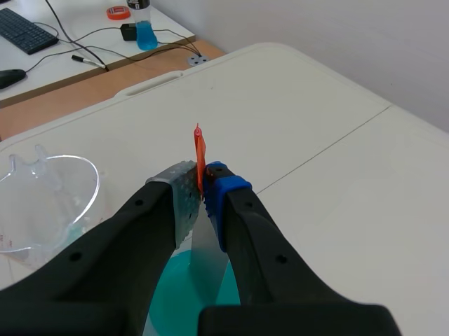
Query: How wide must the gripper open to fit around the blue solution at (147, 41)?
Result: Looks like 5.7 cm.
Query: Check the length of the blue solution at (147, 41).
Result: Roughly 8.6 cm.
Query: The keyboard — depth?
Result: 94.8 cm or so.
